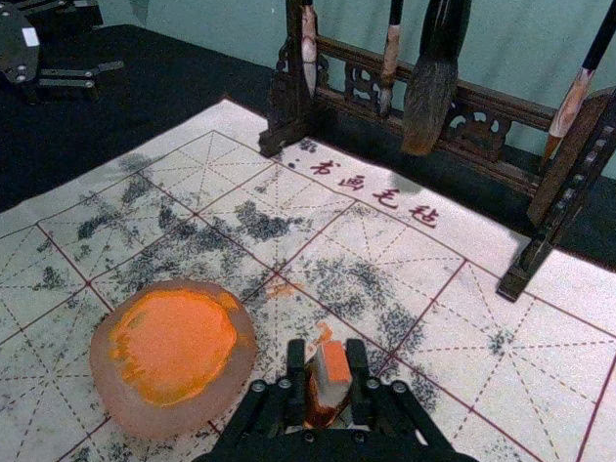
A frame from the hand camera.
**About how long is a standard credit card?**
A standard credit card is about 8.6 centimetres long.

**Give the depth of the spot at (298, 354) relative to the camera. Measure in centimeters.**
15.0

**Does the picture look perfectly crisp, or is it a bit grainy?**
A bit grainy.

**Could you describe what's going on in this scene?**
A black gripper holds a small block with an orange end above a white mat marked with red grid lines and dark smudges. A round dish of orange paint or paste sits on the left, and brushes hang from a dark carved wooden rack at the back. Part of another dark mechanical device shows at the upper left.

**Farther one, the orange-ended block at (332, 373) or the dish at (174, 352)?**
dish

**As seen in the photo, which lies farther from the camera: the spot at (568, 156) or the spot at (560, 237)?**
spot at (560, 237)

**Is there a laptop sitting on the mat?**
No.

